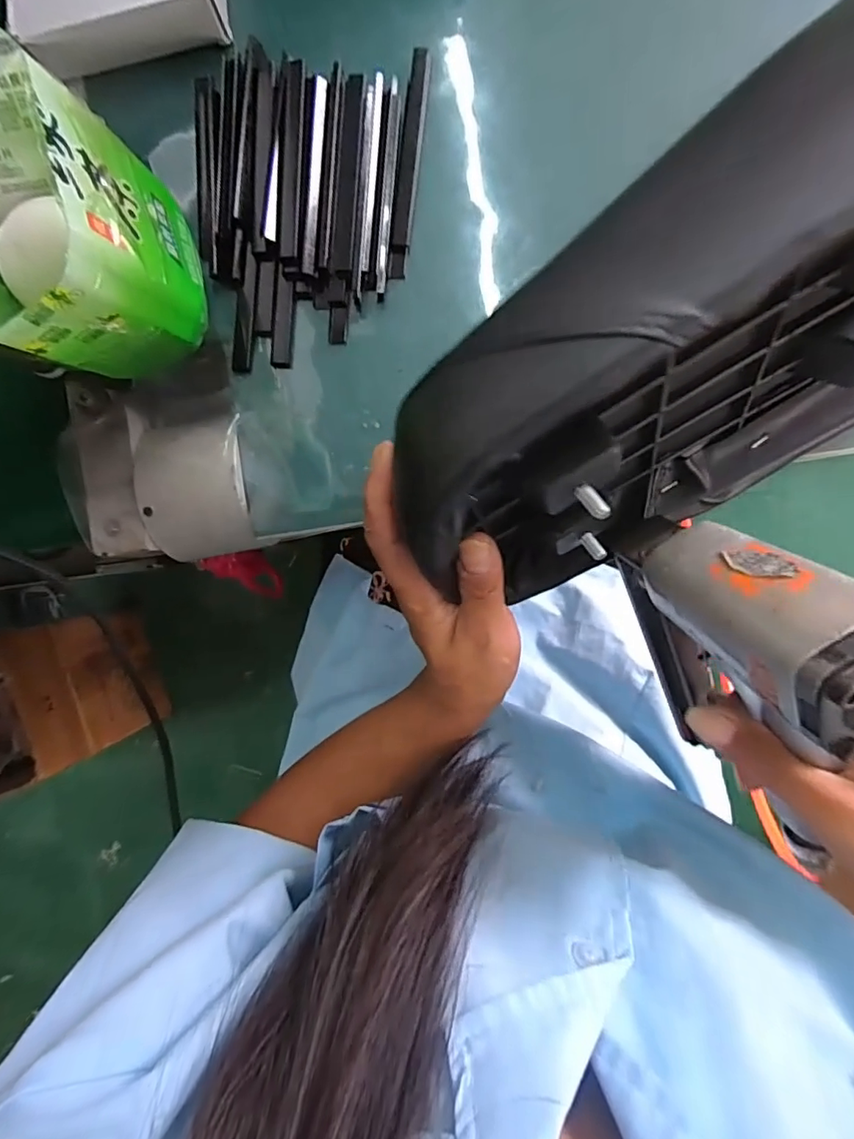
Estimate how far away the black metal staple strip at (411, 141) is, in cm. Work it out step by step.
Edges: (423, 47), (396, 257)
Actual span ≈ 12.4 cm
Span in the image = √((423 - 396)² + (257 - 47)²) = 212 px
Focal length ≈ 520 px
Depth = focal length × actual span / span in the image = 520 × 12.4 / 212 = 30.4 cm
